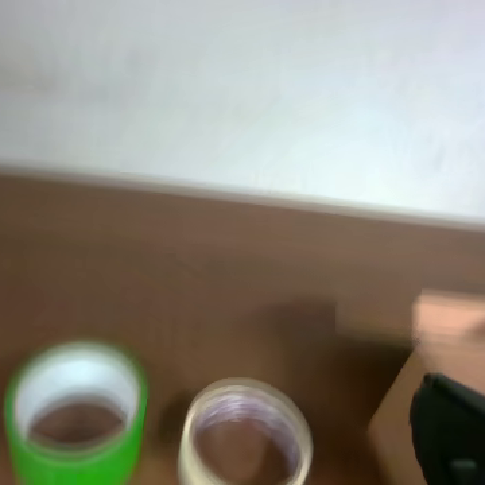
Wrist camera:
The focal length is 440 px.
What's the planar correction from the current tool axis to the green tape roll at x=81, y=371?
Go 9.3 cm left and 15.5 cm down.
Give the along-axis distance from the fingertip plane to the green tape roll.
17.8 cm along the approach axis.
